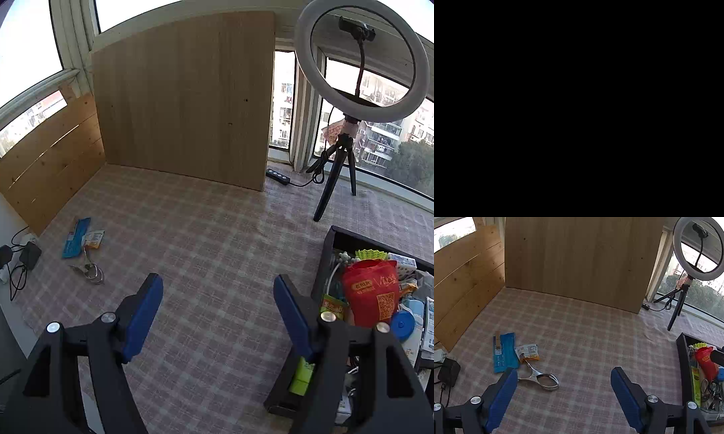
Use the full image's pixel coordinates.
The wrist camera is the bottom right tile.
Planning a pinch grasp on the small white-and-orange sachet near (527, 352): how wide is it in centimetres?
5.5
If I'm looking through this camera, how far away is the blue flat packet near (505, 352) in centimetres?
37.0
